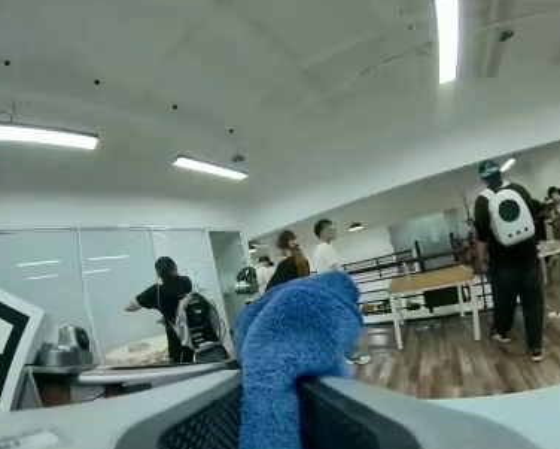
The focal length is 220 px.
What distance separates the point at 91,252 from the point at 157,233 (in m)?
1.019

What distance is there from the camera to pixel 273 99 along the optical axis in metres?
3.131

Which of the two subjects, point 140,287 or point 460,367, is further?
point 140,287

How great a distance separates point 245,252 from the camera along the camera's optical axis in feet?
15.103

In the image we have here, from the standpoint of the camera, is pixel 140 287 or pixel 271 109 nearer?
pixel 140 287

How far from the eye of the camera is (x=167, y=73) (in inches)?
88.86

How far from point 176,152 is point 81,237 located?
1.954 m

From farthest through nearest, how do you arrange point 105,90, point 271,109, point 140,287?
point 271,109 → point 140,287 → point 105,90

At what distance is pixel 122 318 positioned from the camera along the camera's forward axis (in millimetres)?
2387

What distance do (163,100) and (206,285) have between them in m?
2.838

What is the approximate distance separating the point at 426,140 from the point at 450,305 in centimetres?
259.8

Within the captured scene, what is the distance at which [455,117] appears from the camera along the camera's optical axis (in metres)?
2.847

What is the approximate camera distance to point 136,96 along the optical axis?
2.337 meters

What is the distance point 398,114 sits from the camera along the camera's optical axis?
331.6cm

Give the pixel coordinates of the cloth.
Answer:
(276, 427)

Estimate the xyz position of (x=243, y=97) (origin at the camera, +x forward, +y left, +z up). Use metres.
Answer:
(2.975, 0.495, 1.776)

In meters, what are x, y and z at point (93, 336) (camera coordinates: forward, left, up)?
(2.021, 2.284, -1.277)

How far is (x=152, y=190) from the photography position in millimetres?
3403
